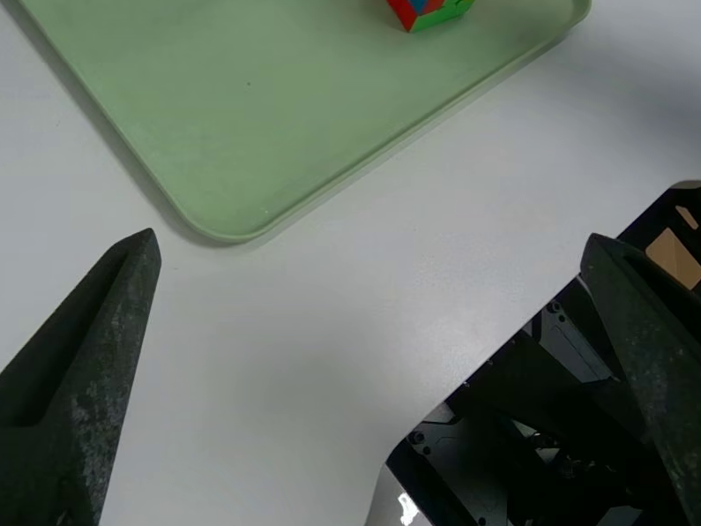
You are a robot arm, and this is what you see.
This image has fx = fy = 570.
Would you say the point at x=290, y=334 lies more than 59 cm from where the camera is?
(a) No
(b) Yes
a
